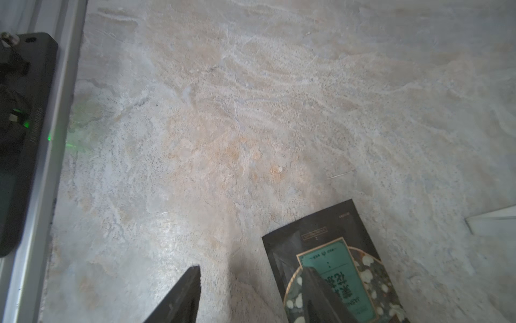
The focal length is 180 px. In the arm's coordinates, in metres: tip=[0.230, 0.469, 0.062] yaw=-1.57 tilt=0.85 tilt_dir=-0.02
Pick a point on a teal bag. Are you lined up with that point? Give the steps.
Teal bag: pixel (329, 252)
Going straight down, the gripper lands at: (249, 267)
Gap right in the picture ~ 0.058 m
Gap up in the picture ~ 0.010 m
Picture right, in the arm's axes = (cos(yaw), sin(yaw)) = (cos(-1.57), sin(-1.57)) = (0.001, -1.000)
Picture up, in the arm's axes = (-sin(yaw), cos(yaw)) = (1.000, 0.001)
Move = gap right * picture right + gap up * picture up = 0.058 * (0.001, -1.000) + 0.010 * (1.000, 0.001) = (0.010, -0.058) m
Target = tip + move = (0.230, 0.469) + (0.010, -0.058) = (0.240, 0.411) m
Length of the move = sqrt(0.010**2 + (-0.058)**2) = 0.059 m
Lined up (within 0.02 m)? 0.059 >= 0.02, so no
